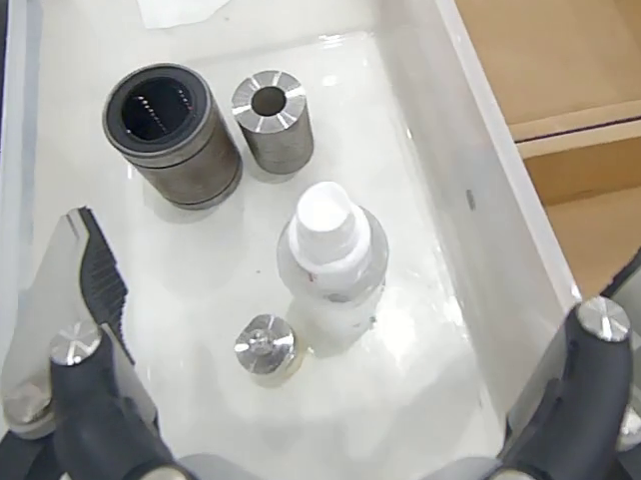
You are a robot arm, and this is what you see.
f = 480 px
Operator: Can I get the width of the grey steel sleeve at pixel (276, 119)?
Robot: approx. 4 centimeters
Operator: Determine the length of the grey steel sleeve at pixel (276, 119).
Robot: approx. 6 centimeters
Operator: Is the small silver cap at pixel (264, 349) or the grey steel sleeve at pixel (276, 119) the nearer one?
Robot: the small silver cap
Operator: Distance from the grey steel sleeve at pixel (276, 119) to the small silver cap at pixel (264, 349)?
Robot: approx. 11 centimeters
